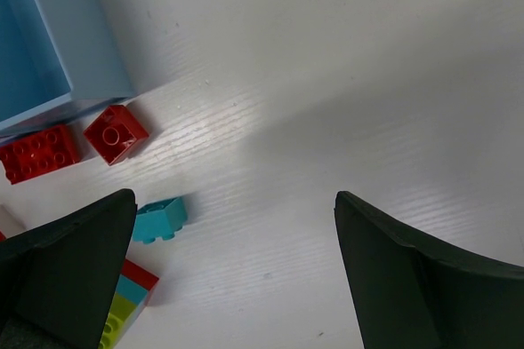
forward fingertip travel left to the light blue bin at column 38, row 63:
0.144 meters
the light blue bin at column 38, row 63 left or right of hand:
left
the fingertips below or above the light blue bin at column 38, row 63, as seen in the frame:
below
